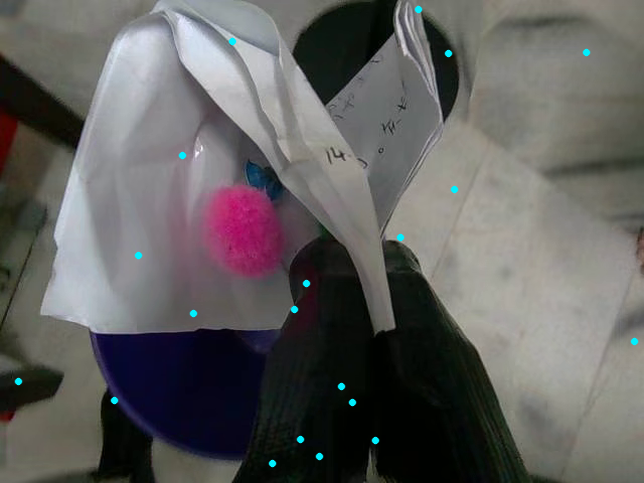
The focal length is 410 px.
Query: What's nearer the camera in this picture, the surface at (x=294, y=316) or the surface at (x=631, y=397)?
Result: The surface at (x=294, y=316).
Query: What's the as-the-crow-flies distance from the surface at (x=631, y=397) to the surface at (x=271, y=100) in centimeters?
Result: Approx. 74.5 cm.
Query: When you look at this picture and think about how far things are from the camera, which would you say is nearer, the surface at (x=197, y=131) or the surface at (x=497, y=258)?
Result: The surface at (x=197, y=131).
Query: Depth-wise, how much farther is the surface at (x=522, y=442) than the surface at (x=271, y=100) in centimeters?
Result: Approx. 50.4 cm.
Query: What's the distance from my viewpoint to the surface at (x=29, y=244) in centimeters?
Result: Approx. 65.2 cm.
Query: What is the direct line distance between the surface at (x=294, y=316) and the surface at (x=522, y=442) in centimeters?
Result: Approx. 67.4 cm.
